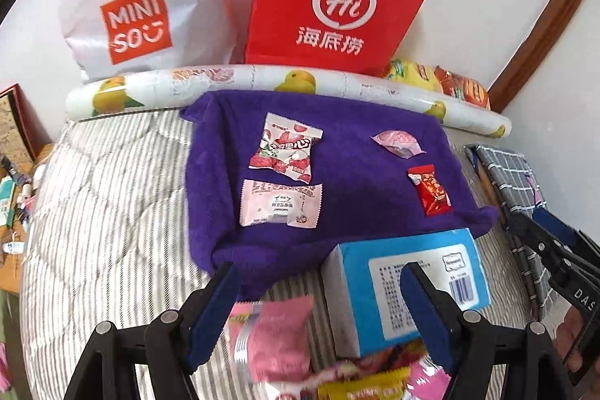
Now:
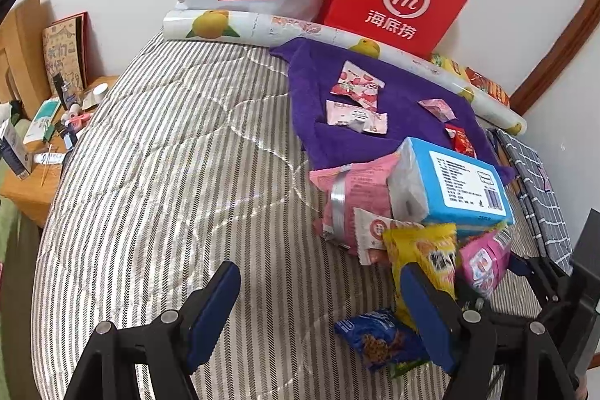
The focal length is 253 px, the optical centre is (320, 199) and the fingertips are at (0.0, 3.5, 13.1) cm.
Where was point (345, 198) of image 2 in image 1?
[249, 362]
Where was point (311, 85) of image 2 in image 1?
[215, 176]
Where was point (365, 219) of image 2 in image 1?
[269, 394]
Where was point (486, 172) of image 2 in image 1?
[456, 249]
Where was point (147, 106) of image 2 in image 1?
[63, 227]
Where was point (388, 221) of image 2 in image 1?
[298, 390]
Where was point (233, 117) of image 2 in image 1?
[139, 233]
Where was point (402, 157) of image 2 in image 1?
[333, 273]
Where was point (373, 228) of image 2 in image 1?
out of view
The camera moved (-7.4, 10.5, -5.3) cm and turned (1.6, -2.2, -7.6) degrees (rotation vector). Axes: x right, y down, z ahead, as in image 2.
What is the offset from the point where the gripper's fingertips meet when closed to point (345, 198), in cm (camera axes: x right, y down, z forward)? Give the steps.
Same point in image 1: (249, 362)
Lens distortion: too large to triangulate
Estimated depth ≈ 18.5 cm
Right of the camera = (x − centre x) × depth ÷ focal length = (345 − 320) × 18.5 ÷ 253 = 1.8 cm
Down from the camera = (y − centre y) × depth ÷ focal length = (198 − 199) × 18.5 ÷ 253 = -0.1 cm
From the fingertips = (right, down, depth) − fingertips = (1.8, -0.1, 18.5) − (0.0, 3.5, 13.1) = (1.8, -3.6, 5.4) cm
Between the fingers? no
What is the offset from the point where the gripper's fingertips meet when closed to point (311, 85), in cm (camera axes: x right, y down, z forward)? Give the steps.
Same point in image 1: (215, 176)
Lens distortion: too large to triangulate
Estimated depth ≈ 26.6 cm
Right of the camera ≈ -1.1 cm
Down from the camera ≈ -13.0 cm
From the fingertips = (right, down, depth) − fingertips = (-1.1, -13.0, 26.6) − (0.0, 3.5, 13.1) = (-1.1, -16.5, 13.5) cm
Between the fingers? no
